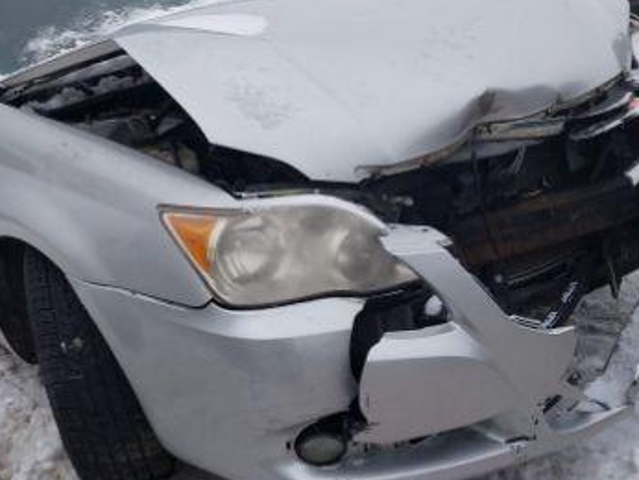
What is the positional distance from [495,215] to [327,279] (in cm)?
44

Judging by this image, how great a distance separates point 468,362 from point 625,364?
1.78 feet

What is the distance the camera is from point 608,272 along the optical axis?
93.1 inches

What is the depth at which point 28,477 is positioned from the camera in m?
2.59

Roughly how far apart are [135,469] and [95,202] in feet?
2.42

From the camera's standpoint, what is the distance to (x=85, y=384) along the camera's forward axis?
2.23 metres

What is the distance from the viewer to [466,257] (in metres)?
2.04

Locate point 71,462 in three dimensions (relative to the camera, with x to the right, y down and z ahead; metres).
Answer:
(-0.68, 0.61, 2.47)

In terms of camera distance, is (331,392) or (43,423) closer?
(331,392)

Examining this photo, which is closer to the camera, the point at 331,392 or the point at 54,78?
the point at 331,392

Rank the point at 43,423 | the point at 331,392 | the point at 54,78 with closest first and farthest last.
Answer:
the point at 331,392
the point at 54,78
the point at 43,423

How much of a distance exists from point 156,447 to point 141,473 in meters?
0.09

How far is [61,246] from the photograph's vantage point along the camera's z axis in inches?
83.9

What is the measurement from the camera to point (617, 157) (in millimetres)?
2328

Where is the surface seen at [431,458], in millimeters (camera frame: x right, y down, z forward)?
(239, 471, 2011)

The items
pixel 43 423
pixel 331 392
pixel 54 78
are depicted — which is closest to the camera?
pixel 331 392

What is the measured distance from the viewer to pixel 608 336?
8.11ft

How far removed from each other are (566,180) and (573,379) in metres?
0.48

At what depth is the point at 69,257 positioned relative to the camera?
6.94 ft

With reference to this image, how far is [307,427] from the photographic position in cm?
197

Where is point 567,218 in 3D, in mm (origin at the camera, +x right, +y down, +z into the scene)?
(578, -52, 2157)

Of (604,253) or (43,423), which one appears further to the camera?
(43,423)

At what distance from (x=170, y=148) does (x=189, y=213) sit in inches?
17.5
